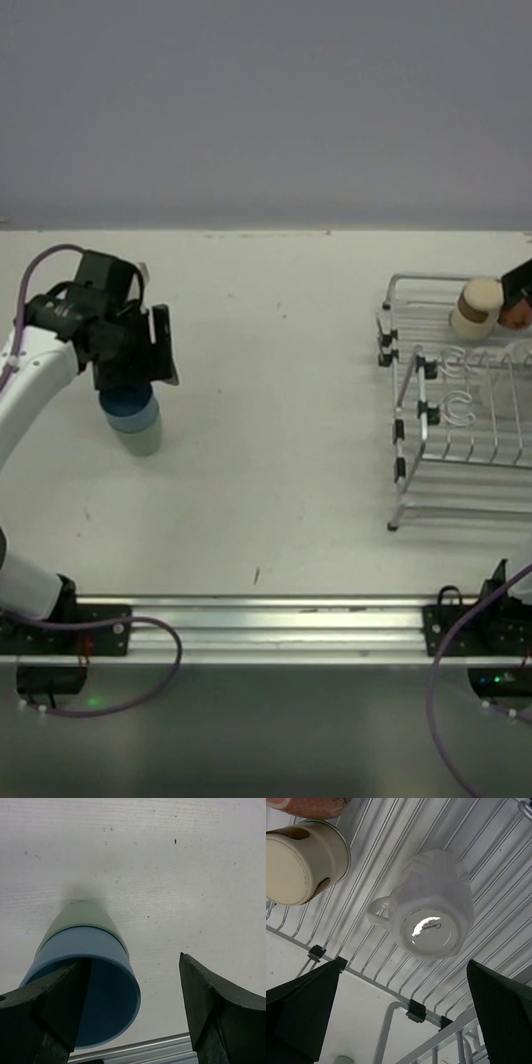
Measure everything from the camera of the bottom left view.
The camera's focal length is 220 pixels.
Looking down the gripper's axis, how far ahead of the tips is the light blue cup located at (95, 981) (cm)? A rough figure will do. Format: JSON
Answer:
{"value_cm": 2}
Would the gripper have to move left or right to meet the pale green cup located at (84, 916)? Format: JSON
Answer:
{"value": "left"}
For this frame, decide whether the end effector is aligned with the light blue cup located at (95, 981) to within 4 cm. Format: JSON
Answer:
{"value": false}
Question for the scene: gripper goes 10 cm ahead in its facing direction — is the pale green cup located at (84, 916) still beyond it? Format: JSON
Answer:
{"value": false}
